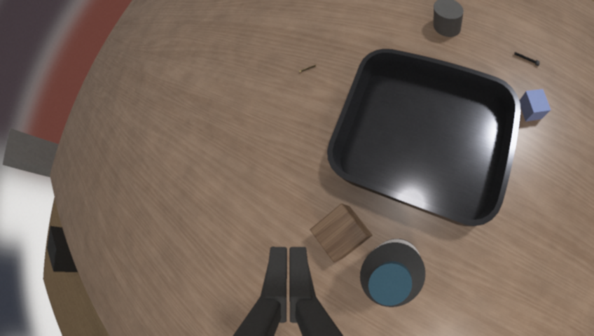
**Question:** How much depth separates the bolt at pixel (307, 68) from the spot at (124, 288)? [cm] Leave out the unit.
**Answer:** 7.9

**Question:** How much depth separates the bottle at pixel (392, 274) from the tray at pixel (428, 136)? [cm] Leave out the unit.
**Answer:** 11.0

**Question:** How far off is the block at pixel (534, 105) from whoever took this picture? [cm] Leave out the unit.
**Answer:** 19.5

**Question:** Compute the depth of the cylinder at pixel (447, 17) in camera coordinates. [cm] Leave out the unit.
**Answer:** 24.6

